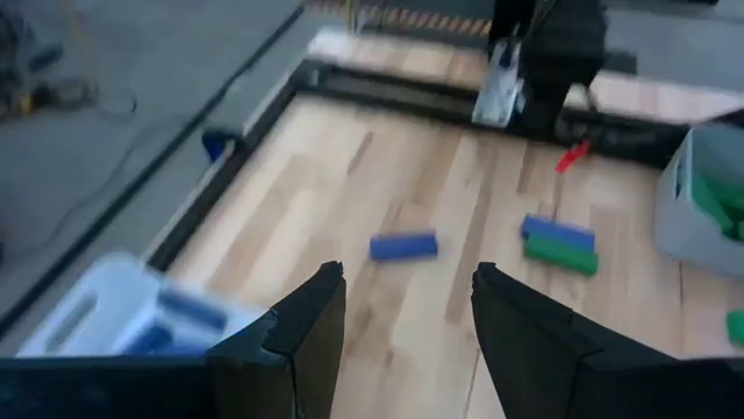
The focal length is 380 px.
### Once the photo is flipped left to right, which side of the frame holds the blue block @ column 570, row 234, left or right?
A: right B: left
B

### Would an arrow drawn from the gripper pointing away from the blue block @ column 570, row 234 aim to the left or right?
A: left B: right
A

